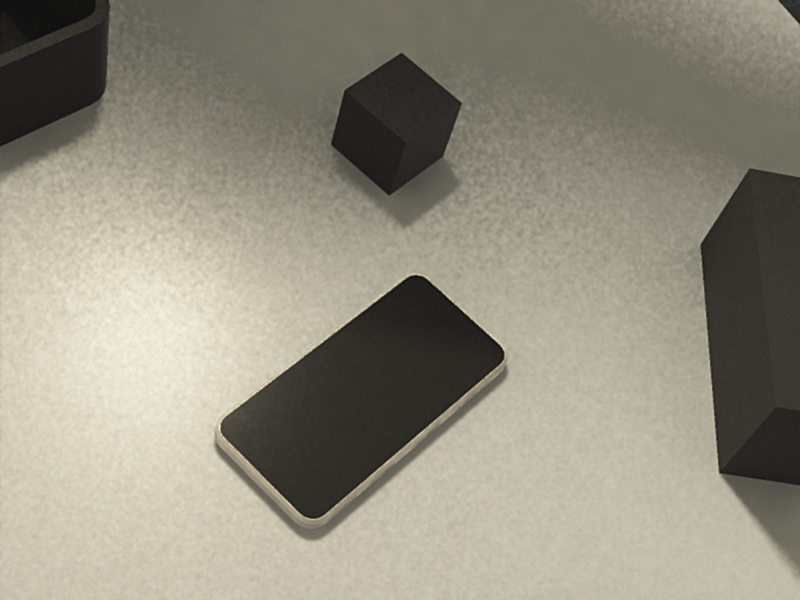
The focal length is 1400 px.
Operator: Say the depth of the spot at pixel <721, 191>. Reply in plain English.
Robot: The spot at pixel <721, 191> sits about 81.9 cm away.
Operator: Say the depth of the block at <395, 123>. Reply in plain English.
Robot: The block at <395, 123> sits about 73.6 cm away.
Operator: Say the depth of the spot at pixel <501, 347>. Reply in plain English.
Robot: The spot at pixel <501, 347> sits about 71.6 cm away.
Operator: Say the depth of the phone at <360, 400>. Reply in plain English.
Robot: The phone at <360, 400> sits about 68.2 cm away.
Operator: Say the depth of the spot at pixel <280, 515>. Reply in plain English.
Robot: The spot at pixel <280, 515> sits about 64.9 cm away.
